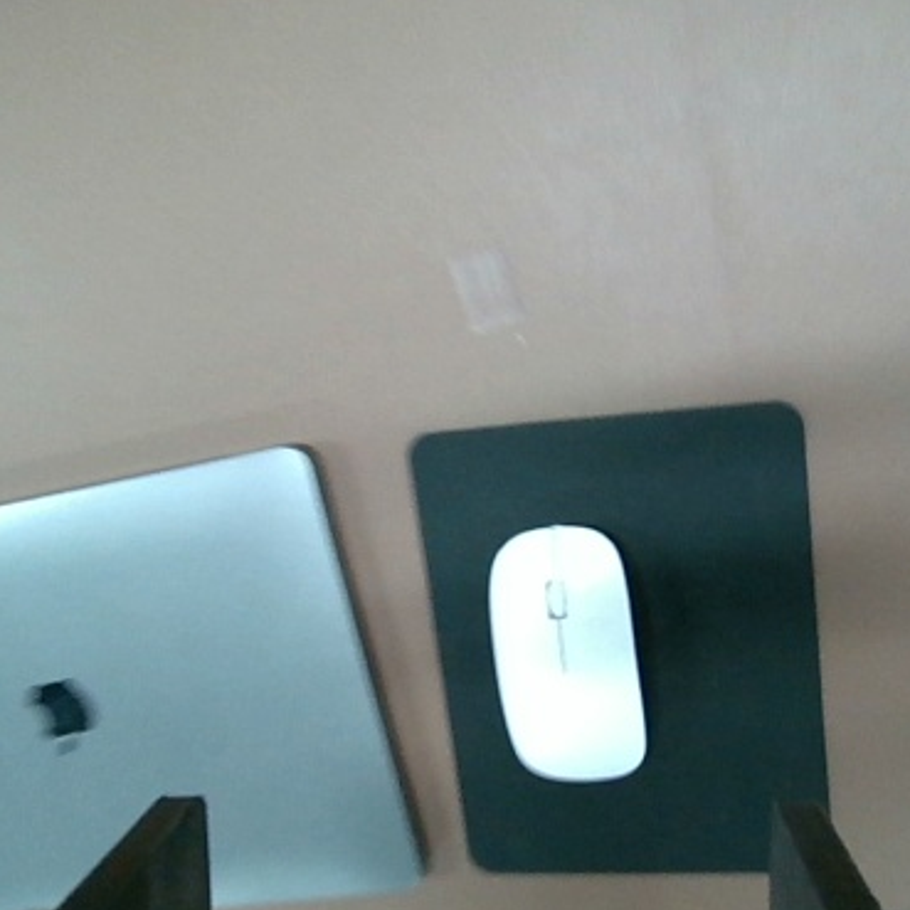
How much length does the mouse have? ~11.4 cm.
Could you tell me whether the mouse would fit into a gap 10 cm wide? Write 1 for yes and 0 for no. 1
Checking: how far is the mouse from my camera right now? ~39.8 cm.
